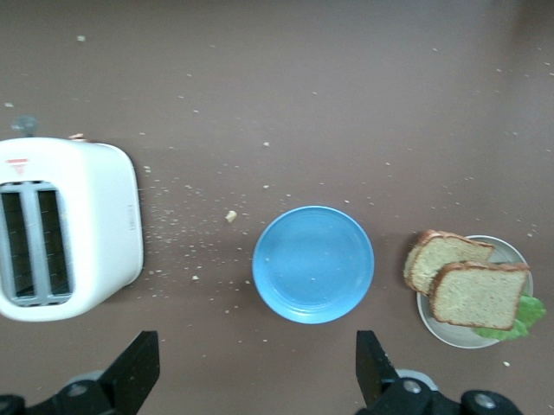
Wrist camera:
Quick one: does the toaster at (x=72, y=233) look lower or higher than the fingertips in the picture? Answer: higher
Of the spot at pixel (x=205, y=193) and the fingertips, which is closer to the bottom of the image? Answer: the fingertips
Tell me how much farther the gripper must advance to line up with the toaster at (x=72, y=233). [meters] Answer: 0.225 m
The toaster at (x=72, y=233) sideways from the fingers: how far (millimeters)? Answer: left by 231 mm
